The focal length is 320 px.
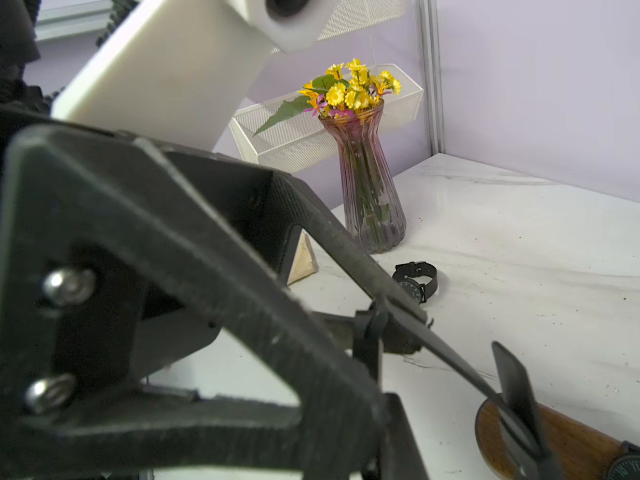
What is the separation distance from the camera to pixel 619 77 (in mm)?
421

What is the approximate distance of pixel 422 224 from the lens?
22.09 inches

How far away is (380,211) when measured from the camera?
50.0 cm

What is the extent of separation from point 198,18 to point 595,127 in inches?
24.84

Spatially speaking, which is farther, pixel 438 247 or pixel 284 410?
pixel 438 247

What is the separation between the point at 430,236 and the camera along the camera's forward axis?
0.53 metres

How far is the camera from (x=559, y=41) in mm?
474

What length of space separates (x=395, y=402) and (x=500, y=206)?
1.801ft

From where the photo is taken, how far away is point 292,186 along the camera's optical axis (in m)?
0.13

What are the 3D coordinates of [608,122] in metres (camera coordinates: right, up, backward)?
(0.461, 0.175, -0.456)

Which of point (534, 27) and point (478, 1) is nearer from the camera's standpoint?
point (534, 27)

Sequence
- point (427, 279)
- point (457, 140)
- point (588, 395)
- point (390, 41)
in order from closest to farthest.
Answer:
point (588, 395), point (427, 279), point (390, 41), point (457, 140)

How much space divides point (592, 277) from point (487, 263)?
4.92 inches

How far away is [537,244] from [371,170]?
0.26 m

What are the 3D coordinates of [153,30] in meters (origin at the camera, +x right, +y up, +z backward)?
(-0.042, 0.051, -0.088)

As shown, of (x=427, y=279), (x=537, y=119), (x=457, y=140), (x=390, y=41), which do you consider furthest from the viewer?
(x=457, y=140)

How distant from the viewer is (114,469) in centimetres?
6.8

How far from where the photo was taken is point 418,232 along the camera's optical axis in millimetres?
546

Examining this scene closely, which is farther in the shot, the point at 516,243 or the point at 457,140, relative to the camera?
the point at 457,140

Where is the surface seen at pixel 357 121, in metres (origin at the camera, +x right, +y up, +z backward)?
(0.054, 0.150, -0.433)

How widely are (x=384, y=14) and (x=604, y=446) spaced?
0.57 m

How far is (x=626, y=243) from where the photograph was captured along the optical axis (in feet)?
1.27

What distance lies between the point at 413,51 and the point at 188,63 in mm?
751
